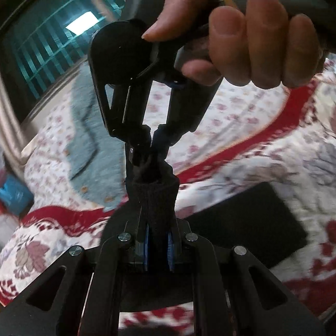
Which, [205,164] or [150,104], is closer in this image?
[205,164]

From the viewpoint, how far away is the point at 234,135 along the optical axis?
48.7cm

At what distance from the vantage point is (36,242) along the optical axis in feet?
1.16

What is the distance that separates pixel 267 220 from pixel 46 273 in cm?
24.1

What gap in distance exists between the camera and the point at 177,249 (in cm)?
7.5

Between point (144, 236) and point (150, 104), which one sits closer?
point (144, 236)

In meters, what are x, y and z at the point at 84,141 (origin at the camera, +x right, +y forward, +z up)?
(-0.306, 0.525, 0.100)

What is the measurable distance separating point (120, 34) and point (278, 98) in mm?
616

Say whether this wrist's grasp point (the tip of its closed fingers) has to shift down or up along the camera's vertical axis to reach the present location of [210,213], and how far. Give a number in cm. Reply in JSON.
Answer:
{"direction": "down", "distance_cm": 3.3}

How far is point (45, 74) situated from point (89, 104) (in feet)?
3.11

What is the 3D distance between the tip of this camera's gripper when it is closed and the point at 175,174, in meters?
0.39

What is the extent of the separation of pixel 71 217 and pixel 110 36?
25.08 inches

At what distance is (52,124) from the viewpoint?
0.57 m

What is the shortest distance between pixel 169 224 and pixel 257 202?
182 millimetres

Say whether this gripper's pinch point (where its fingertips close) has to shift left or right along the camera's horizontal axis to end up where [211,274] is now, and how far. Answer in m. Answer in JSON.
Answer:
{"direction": "right", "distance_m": 0.029}

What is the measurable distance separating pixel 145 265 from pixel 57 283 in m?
0.05

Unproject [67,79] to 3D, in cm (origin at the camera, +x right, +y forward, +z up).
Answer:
(-61.3, 72.6, 55.7)

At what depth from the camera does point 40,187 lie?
634 millimetres

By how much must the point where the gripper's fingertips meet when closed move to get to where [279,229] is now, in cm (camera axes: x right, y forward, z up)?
(16.2, 3.5, -4.6)

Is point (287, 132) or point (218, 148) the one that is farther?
point (218, 148)

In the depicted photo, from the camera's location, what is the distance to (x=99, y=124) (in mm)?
543

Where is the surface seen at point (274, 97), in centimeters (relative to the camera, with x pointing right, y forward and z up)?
(40.2, 45.0, 26.1)

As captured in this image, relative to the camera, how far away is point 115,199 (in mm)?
528

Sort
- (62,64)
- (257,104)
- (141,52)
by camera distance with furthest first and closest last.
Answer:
(62,64) → (257,104) → (141,52)

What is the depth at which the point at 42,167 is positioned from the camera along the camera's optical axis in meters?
0.62

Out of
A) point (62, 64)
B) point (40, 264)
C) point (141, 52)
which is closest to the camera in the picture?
point (141, 52)

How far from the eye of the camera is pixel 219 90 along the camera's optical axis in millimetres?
507
